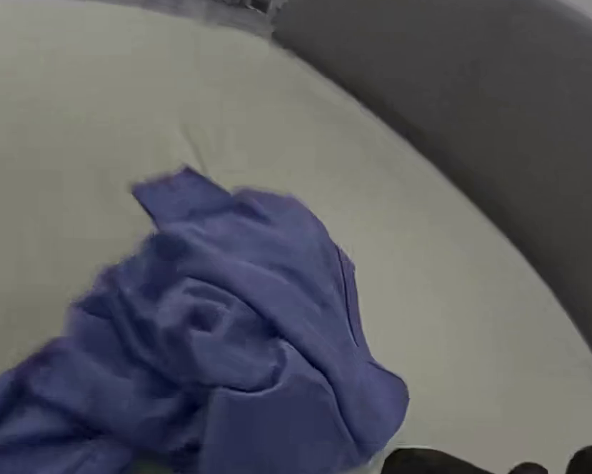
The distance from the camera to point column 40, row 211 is 273 millimeters.
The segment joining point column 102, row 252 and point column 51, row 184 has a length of 91 millimeters.
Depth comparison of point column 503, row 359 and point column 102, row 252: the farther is point column 503, row 359.
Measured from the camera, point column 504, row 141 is 808 millimeters away.
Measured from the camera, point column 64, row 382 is 169 millimeters away.
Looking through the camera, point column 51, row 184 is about 300 millimeters away.
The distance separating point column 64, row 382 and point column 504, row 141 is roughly 898 millimeters.
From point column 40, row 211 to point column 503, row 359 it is 523 millimeters.
